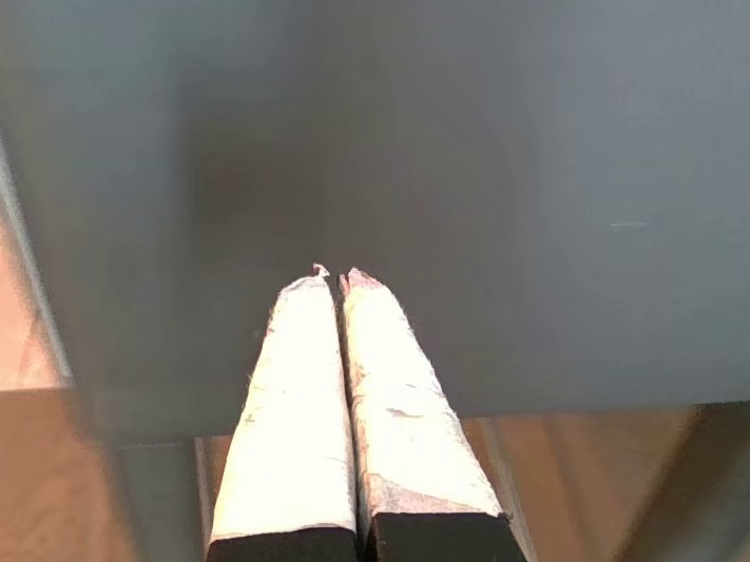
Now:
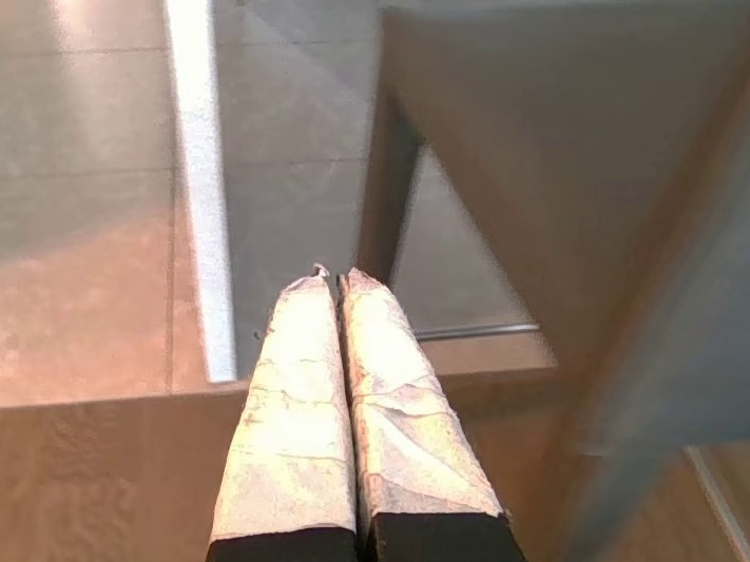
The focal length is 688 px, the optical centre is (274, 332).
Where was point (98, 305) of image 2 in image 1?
out of view
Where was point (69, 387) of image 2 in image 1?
out of view
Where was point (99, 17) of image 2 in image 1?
hidden
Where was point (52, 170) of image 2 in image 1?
out of view
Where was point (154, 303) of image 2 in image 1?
[23, 298]
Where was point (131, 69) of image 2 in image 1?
hidden
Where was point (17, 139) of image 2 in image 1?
out of view
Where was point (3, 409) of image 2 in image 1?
out of view
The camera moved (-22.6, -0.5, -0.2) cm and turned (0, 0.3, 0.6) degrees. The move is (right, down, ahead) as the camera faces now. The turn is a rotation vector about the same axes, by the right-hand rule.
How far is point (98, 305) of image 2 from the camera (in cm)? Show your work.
Same point in image 1: out of view, so can't triangulate
Depth by eye ≈ 114.3 cm
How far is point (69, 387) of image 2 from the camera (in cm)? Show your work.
Same point in image 1: out of view, so can't triangulate
Depth by eye ≈ 101.8 cm
